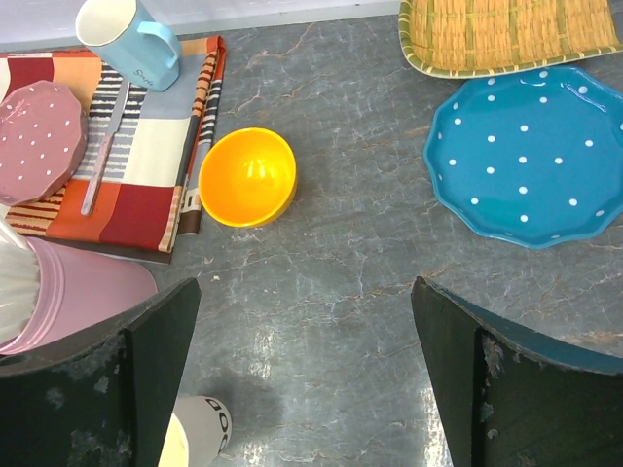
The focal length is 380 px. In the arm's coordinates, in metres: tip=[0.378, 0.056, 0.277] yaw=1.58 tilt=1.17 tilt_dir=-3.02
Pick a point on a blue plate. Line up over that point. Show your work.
Blue plate: at (524, 150)
Going straight down, the gripper lands at: (369, 324)
Offset right in the picture ≈ 0.169 m
Offset up in the picture ≈ 0.170 m
Picture right, in the arm's axes = (cos(yaw), sin(yaw)) = (cos(1.58), sin(1.58)) = (-0.009, 1.000)
Picture up, in the arm's axes = (-sin(yaw), cos(yaw)) = (-1.000, -0.009)
Move = offset right × picture right + offset up × picture up = 0.169 × (-0.009, 1.000) + 0.170 × (-1.000, -0.009) = (-0.172, 0.167) m
New position = tip + move = (0.378, 0.056) + (-0.172, 0.167) = (0.206, 0.223) m
Length of the move = √((-0.172)² + 0.167²) = 0.240 m
Lined up already (within 0.02 m)? 0.240 ≥ 0.02, so no
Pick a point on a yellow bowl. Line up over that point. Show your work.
Yellow bowl: at (247, 174)
Going straight down, the gripper lands at: (369, 324)
Offset right in the picture ≈ -0.128 m
Offset up in the picture ≈ 0.170 m
Picture right, in the arm's axes = (cos(yaw), sin(yaw)) = (cos(1.58), sin(1.58)) = (-0.009, 1.000)
Picture up, in the arm's axes = (-sin(yaw), cos(yaw)) = (-1.000, -0.009)
Move = offset right × picture right + offset up × picture up = -0.128 × (-0.009, 1.000) + 0.170 × (-1.000, -0.009) = (-0.169, -0.130) m
New position = tip + move = (0.378, 0.056) + (-0.169, -0.130) = (0.209, -0.074) m
Length of the move = √((-0.169)² + (-0.130)²) = 0.213 m
Lined up already (within 0.02 m)? 0.213 ≥ 0.02, so no
